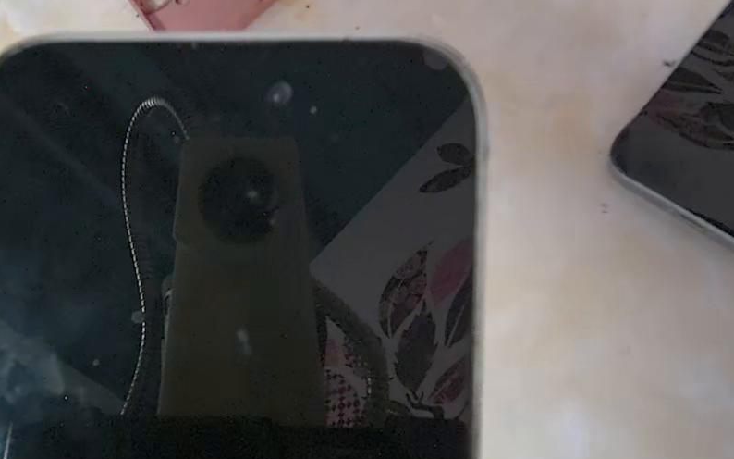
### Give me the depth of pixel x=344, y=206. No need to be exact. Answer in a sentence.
I'd say 86 millimeters.

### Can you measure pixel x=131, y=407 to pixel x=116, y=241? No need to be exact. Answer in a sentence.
The distance is about 22 millimeters.

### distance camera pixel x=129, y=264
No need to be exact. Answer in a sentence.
It's 80 millimeters away.

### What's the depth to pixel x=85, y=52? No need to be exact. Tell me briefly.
About 79 millimeters.

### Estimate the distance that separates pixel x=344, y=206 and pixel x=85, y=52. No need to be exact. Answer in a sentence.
That's roughly 41 millimeters.

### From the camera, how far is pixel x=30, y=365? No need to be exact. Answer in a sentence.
That's 78 millimeters.

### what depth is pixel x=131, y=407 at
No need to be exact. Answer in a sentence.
It's about 80 millimeters away.

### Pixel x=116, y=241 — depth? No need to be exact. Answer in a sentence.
The depth is 80 millimeters.

